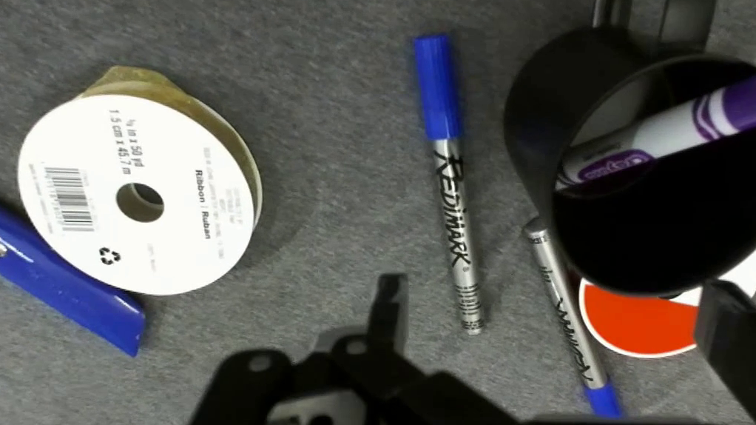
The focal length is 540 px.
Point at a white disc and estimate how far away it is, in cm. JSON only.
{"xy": [171, 192], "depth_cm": 25.3}
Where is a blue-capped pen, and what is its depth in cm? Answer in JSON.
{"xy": [456, 221], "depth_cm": 28.7}
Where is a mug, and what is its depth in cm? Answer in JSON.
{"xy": [671, 221], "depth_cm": 23.2}
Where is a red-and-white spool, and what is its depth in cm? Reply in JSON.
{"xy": [637, 320], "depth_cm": 31.2}
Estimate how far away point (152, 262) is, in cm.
27.0
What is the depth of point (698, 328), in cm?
16.2
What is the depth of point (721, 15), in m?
0.26
